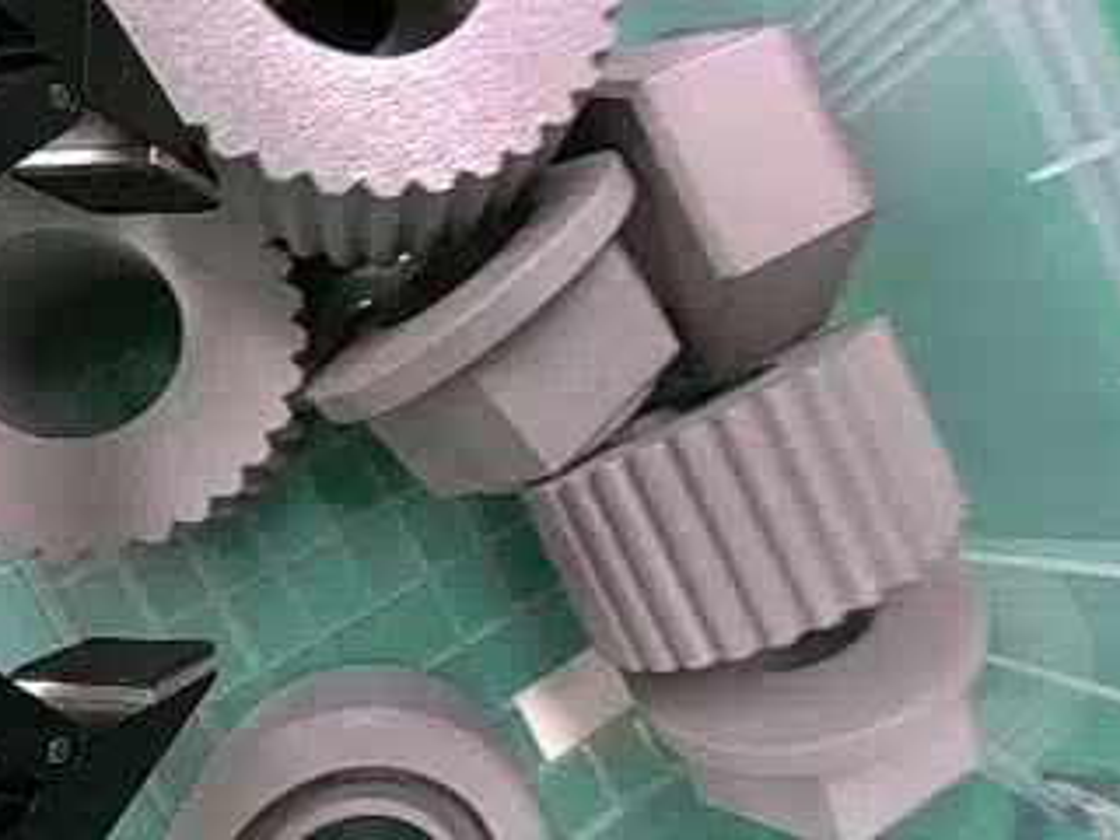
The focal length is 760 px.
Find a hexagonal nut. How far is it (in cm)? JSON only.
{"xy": [509, 421], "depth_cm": 16.9}
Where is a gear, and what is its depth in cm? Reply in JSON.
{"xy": [54, 449], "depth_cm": 16.3}
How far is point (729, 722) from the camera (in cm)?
18.1
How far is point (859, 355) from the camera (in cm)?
16.5
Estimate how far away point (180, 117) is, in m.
0.14
